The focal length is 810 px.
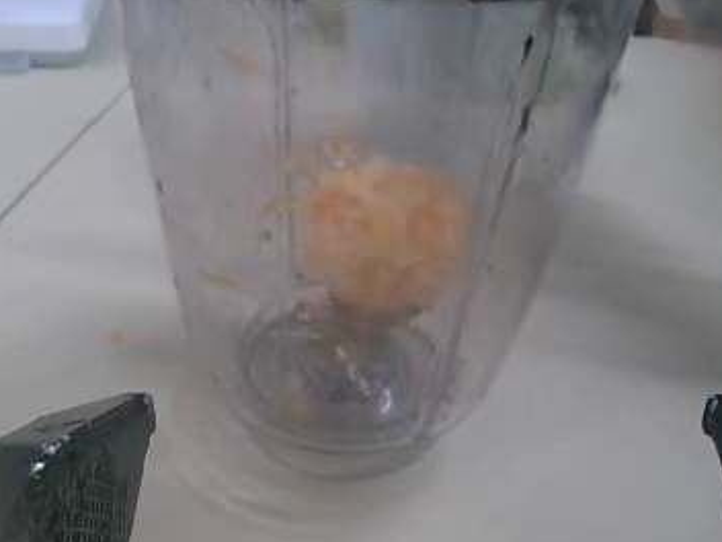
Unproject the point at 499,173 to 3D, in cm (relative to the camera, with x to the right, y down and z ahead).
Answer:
(3.0, -2.1, 18.1)

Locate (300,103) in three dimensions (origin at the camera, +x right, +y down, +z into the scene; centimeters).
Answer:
(-1.2, -3.2, 16.2)

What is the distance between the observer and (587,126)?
0.634 feet

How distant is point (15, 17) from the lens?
47.2 cm

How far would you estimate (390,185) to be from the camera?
0.576ft

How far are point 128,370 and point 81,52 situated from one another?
10.73 inches

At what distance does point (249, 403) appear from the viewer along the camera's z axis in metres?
0.232

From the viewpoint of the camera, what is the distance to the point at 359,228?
0.185 meters

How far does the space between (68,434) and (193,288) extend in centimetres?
14.3

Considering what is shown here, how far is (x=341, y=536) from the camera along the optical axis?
23.6cm

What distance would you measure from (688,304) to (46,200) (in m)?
0.287

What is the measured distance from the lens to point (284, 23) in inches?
5.84

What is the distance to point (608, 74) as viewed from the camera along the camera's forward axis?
184mm

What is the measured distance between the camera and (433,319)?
0.209 m

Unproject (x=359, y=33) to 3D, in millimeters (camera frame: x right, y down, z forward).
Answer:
(0, -41, 147)
